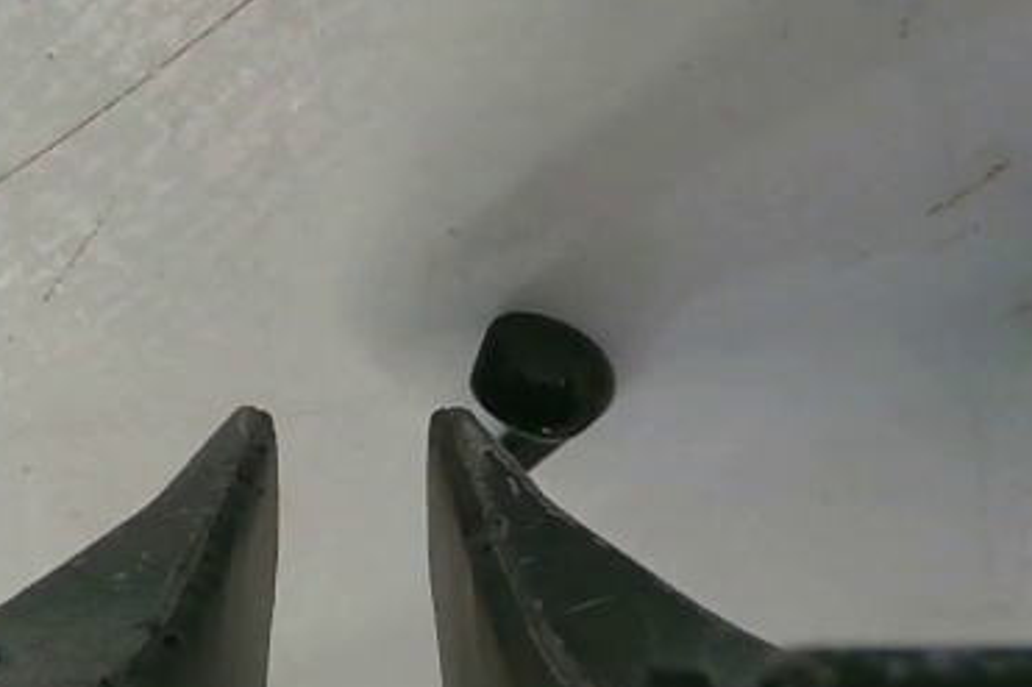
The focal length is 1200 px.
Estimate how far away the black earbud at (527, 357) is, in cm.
15.2
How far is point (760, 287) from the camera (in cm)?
14.7
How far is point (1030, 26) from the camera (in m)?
0.124
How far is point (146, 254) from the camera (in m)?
0.163
